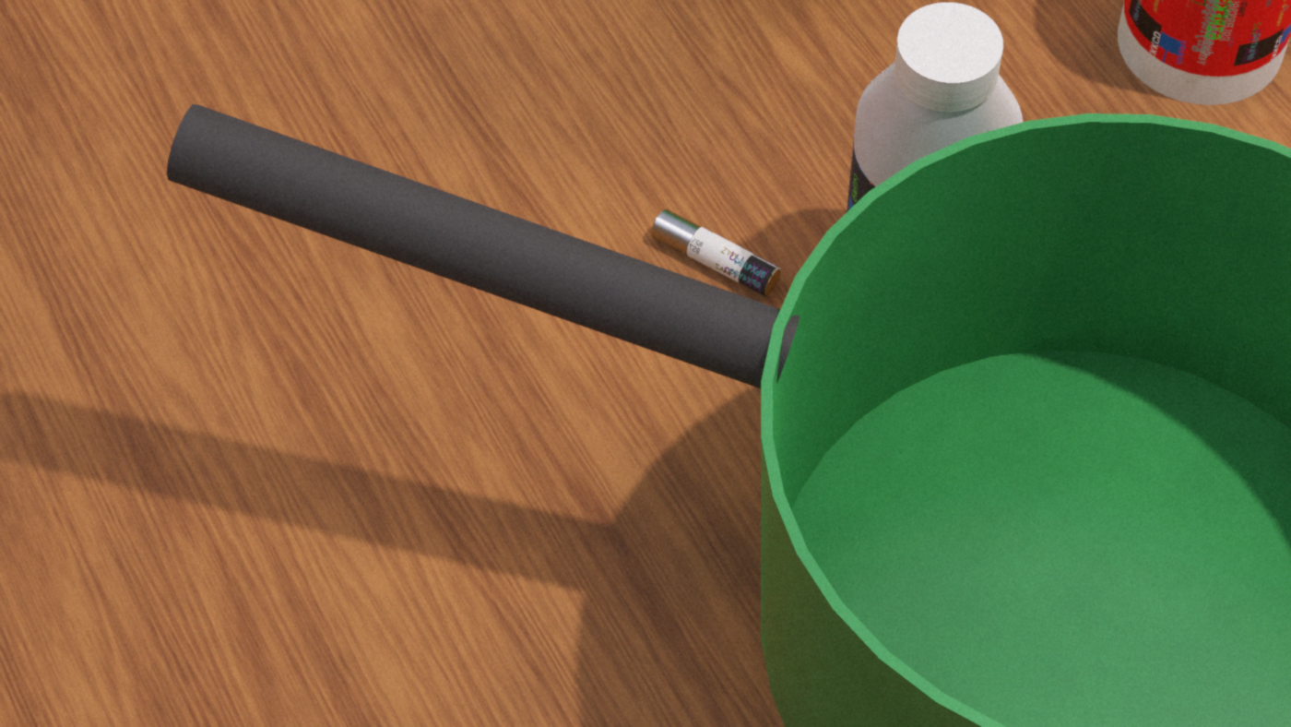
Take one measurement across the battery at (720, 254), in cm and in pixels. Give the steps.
Actual size ≈ 4.6 cm
Endpoints: (654, 220), (775, 283)
Size in pixels = sqrt((775 - 654)^2 + (283 - 220)^2) = 136 px
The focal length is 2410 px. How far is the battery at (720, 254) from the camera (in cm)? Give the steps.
Distance = focal length * actual size / size in pixels = 2410 * 4.6 / 136 = 81.5 cm
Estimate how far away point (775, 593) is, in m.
0.647
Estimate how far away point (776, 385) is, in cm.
64.0
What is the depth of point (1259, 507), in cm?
73.2
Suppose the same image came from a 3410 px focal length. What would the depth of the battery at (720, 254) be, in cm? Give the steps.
Distance = focal length * actual size / size in pixels = 3410 * 4.6 / 136 = 115.3 cm
